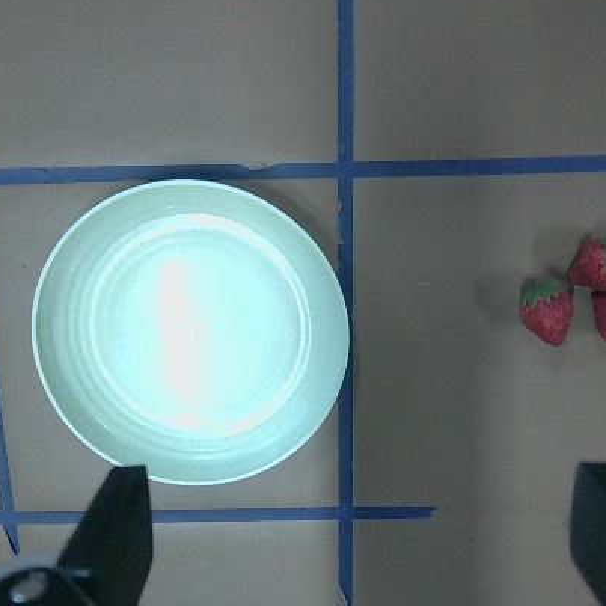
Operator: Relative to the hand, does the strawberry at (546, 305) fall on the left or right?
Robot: right
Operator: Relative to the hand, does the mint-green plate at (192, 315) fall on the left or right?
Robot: left
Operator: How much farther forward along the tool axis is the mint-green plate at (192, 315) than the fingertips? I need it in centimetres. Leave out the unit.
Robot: 29.6
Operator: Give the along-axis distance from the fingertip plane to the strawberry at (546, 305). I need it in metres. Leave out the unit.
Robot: 0.279
